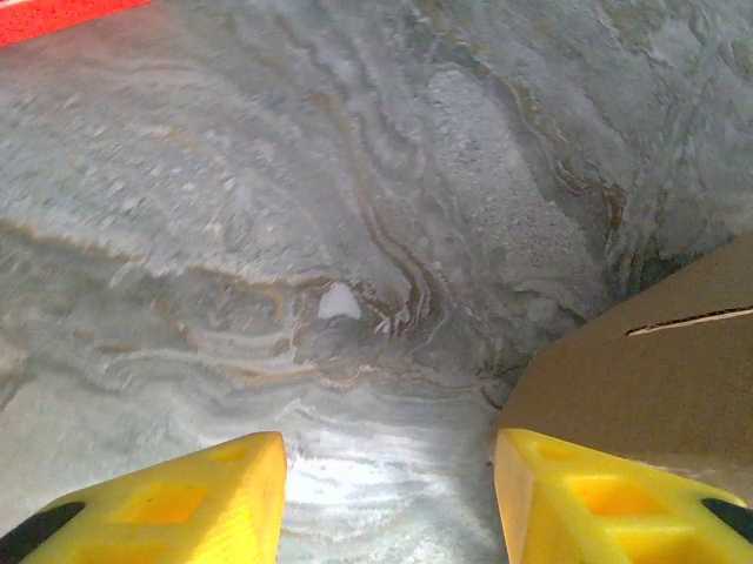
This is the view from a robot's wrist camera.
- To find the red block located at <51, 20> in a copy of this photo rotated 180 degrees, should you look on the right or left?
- Right.
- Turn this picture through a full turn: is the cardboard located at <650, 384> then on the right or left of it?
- Right.
